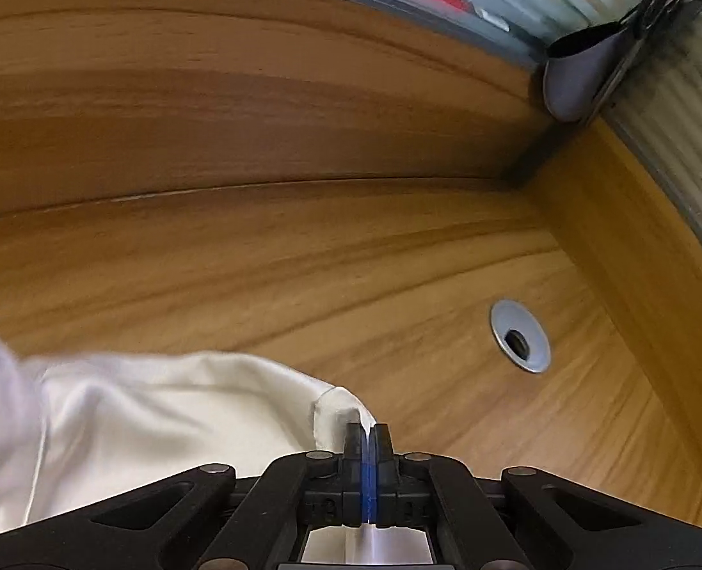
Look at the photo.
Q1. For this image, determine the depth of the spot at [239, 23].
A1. 16.8 cm

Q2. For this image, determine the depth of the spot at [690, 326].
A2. 37.3 cm

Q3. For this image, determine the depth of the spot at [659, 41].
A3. 32.7 cm

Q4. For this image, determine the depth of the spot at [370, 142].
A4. 29.8 cm

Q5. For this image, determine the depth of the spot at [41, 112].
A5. 14.6 cm

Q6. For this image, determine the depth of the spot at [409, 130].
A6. 30.9 cm

